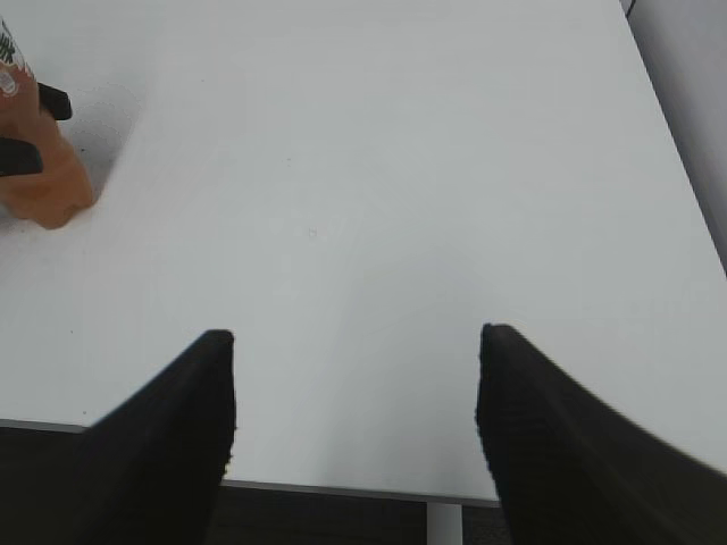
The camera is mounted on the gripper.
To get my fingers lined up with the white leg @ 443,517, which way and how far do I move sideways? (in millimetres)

59 millimetres right.

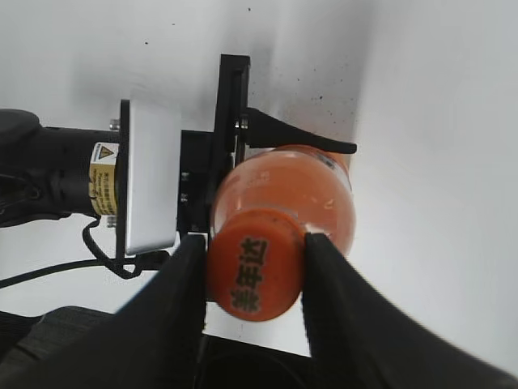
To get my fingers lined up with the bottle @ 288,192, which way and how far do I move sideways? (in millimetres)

12 millimetres right.

